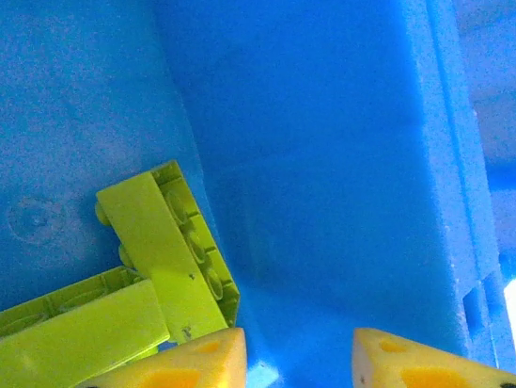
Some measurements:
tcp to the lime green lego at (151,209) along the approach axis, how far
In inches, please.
1.5
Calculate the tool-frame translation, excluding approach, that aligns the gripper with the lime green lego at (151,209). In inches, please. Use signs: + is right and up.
[-1.8, 0.8]
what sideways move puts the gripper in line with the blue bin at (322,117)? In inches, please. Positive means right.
0.3
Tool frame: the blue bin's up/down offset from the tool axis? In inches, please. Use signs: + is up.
2.0
